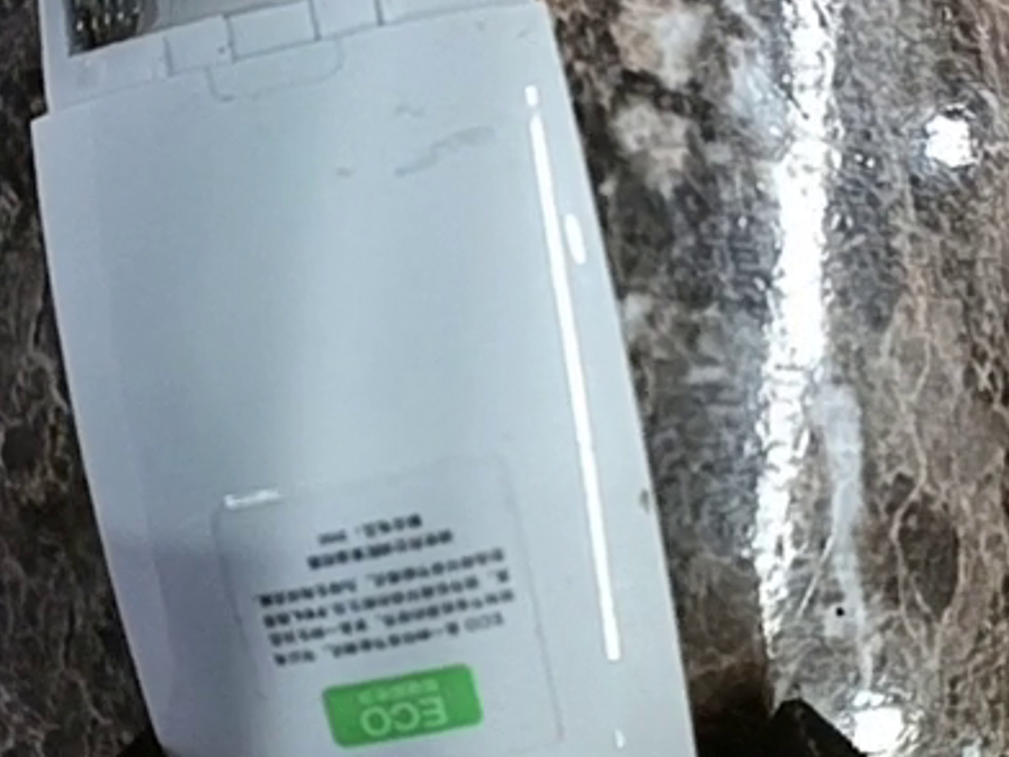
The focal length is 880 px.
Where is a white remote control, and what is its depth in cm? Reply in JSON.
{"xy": [356, 410], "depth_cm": 7.9}
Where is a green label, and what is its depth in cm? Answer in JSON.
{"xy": [428, 701], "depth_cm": 7.8}
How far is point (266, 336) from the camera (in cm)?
8.0
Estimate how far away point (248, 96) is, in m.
0.081
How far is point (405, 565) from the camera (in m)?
0.078
